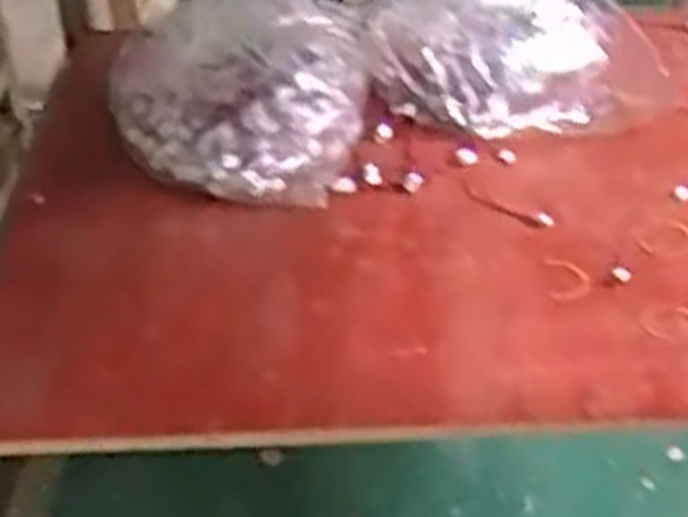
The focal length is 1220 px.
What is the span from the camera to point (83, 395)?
0.96 m

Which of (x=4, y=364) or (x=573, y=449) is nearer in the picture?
(x=4, y=364)

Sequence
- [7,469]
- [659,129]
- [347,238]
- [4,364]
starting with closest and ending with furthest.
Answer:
[4,364] < [347,238] < [659,129] < [7,469]

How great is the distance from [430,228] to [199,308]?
23.2 cm

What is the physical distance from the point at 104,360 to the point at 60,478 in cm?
41.0

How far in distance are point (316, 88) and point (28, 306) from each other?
0.35 m

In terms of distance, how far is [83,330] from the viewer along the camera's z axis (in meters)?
1.03

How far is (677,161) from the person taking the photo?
119.5 cm

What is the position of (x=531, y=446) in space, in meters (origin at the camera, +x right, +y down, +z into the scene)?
(0.208, 0.208, 1.340)

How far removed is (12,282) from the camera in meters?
1.09

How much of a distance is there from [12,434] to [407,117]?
53.5 cm

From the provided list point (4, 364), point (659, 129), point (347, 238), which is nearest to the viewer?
point (4, 364)

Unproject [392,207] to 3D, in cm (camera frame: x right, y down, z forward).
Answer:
(4.6, -4.8, 116.8)

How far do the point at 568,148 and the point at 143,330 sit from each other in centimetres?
44.8

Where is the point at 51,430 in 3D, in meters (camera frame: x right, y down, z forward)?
(-0.223, 0.131, 0.927)

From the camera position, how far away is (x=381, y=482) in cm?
131.7

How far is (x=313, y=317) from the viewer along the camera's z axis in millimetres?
1009

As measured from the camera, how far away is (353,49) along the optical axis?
1.27 meters

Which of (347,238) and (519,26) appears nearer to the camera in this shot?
(347,238)

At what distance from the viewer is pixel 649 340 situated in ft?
3.18

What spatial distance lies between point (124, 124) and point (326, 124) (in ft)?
0.66

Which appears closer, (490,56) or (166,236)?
(166,236)

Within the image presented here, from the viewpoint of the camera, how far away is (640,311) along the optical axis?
3.318 feet
